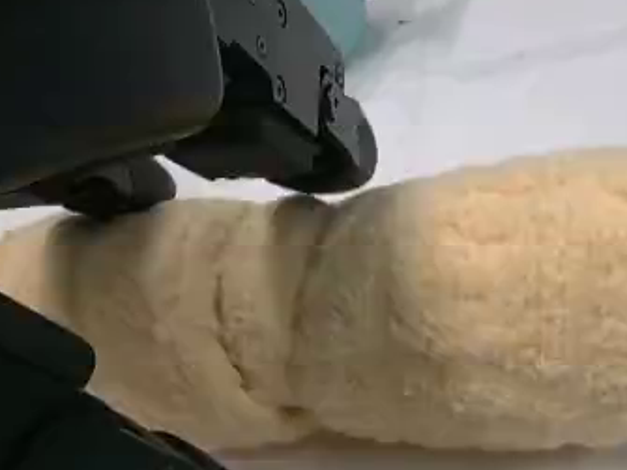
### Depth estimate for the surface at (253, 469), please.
0.198m.

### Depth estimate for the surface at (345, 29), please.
0.331m.

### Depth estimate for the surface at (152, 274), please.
0.153m.

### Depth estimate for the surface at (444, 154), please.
0.271m.

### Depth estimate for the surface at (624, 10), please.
0.296m.

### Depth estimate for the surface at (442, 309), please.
0.140m.

